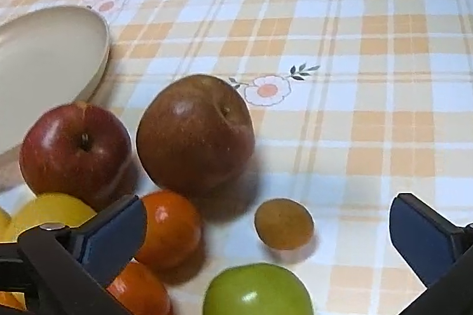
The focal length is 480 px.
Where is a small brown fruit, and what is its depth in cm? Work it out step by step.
Position in the image: (284, 221)
Opposite edges: (253, 225), (314, 225)
Apparent size = 314 − 253 = 61 px
Physical size ≈ 2.9 cm
Distance = focal length × physical size / apparent size = 480 × 2.9 / 61 = 22.8 cm
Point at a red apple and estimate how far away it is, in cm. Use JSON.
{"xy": [76, 152], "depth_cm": 24.1}
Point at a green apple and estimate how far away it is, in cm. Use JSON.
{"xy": [257, 298], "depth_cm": 17.0}
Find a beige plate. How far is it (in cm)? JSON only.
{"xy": [16, 85], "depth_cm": 37.6}
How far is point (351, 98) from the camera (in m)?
0.300
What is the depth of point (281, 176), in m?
0.265
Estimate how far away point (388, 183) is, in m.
0.246
